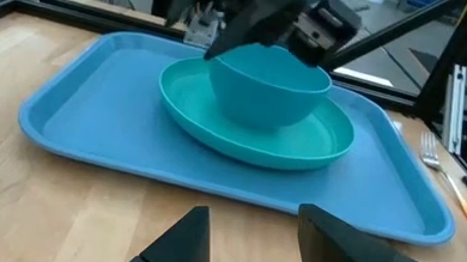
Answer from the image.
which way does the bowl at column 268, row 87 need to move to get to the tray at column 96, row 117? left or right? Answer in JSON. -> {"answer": "left"}
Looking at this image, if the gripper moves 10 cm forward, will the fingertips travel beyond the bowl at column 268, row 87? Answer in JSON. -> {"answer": false}
